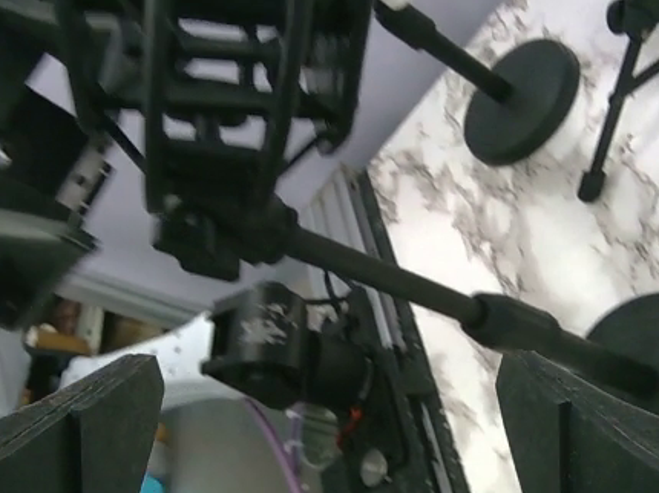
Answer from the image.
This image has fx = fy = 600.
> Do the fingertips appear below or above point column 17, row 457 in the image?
The fingertips appear above point column 17, row 457 in the image.
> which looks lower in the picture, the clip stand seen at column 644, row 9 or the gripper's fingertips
In the picture, the gripper's fingertips appear lower than the clip stand seen at column 644, row 9.
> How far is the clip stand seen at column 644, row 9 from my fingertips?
Close to 12.3 inches.
